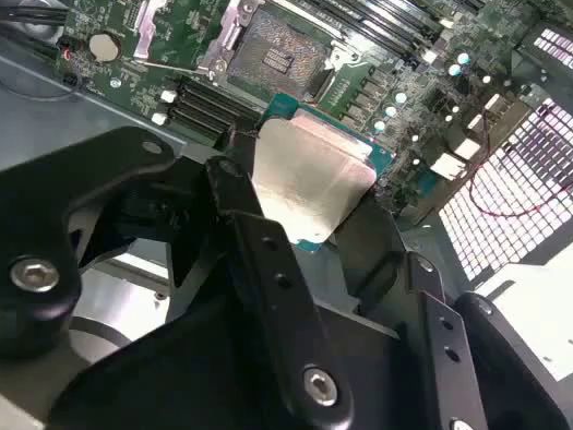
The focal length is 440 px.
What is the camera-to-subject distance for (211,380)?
0.210 ft

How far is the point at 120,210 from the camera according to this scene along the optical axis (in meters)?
0.10

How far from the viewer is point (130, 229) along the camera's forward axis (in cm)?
9.9

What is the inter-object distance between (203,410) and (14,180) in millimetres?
49

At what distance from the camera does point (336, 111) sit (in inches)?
13.04

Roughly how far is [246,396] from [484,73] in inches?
12.44

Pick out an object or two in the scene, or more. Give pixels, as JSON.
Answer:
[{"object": "cpu cover", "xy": [160, 11]}]

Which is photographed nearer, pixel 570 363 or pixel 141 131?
pixel 141 131

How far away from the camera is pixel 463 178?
33.2cm

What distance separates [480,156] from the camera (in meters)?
0.32

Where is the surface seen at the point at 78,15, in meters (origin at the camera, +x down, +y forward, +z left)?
(-0.138, 0.288, 0.144)

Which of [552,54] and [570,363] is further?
[570,363]

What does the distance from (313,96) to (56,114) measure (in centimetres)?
18.2

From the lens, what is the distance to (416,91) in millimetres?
322

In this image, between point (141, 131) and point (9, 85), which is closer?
point (141, 131)

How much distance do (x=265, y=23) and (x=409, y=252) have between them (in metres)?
0.22

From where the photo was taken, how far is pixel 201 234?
0.340ft

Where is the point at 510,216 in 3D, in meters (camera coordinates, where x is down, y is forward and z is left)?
(0.001, 0.274, -0.140)
